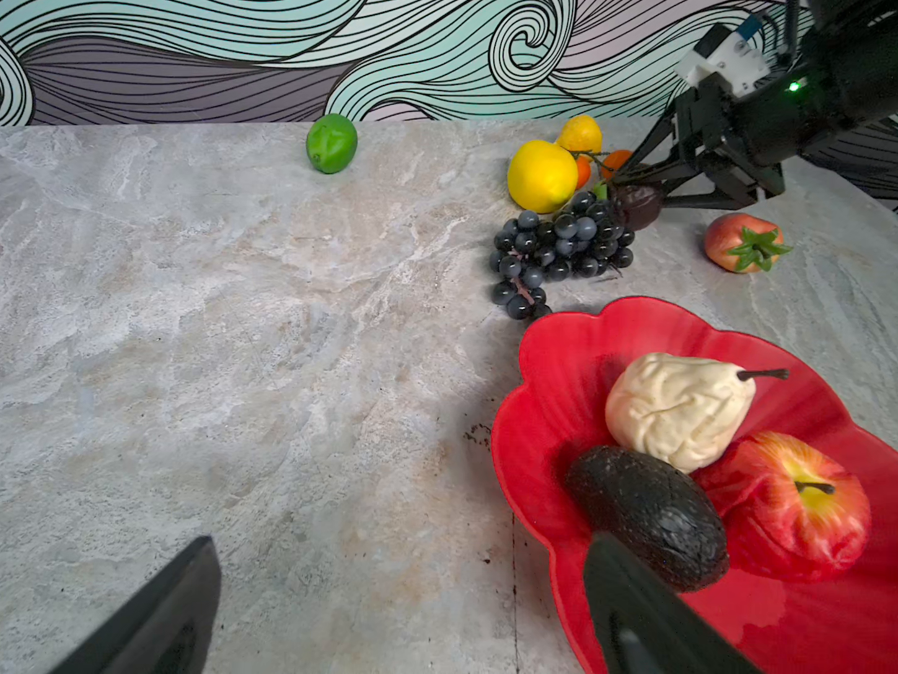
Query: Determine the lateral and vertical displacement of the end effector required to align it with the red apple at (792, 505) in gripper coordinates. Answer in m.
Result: 0.196 m right and 0.088 m down.
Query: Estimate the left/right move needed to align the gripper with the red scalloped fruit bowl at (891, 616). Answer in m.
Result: 0.257 m right.
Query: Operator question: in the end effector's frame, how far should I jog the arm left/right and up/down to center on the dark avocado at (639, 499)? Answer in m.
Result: 0.126 m right and 0.096 m down.
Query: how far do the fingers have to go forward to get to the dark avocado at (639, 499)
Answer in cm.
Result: 9.2 cm.
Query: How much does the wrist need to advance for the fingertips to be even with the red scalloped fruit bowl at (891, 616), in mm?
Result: 64 mm.
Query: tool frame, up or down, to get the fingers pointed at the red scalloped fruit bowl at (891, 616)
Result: Down.
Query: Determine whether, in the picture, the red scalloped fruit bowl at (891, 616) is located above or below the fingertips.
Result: Below.
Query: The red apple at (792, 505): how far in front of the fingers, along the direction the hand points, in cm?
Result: 8.3 cm.
